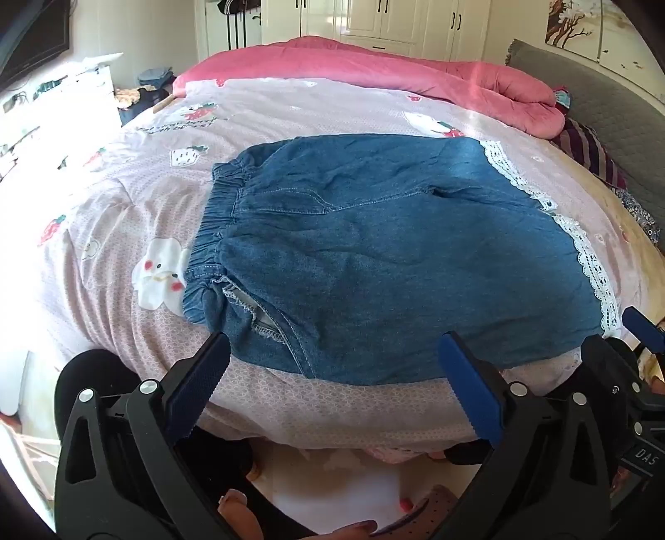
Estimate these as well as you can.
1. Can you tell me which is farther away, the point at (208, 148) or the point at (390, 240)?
the point at (208, 148)
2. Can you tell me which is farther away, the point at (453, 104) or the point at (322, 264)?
the point at (453, 104)
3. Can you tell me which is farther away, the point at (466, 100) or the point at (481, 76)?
the point at (481, 76)
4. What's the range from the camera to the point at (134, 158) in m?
0.33 m
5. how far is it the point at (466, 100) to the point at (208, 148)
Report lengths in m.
0.76 m
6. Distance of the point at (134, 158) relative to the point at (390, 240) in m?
0.46 m
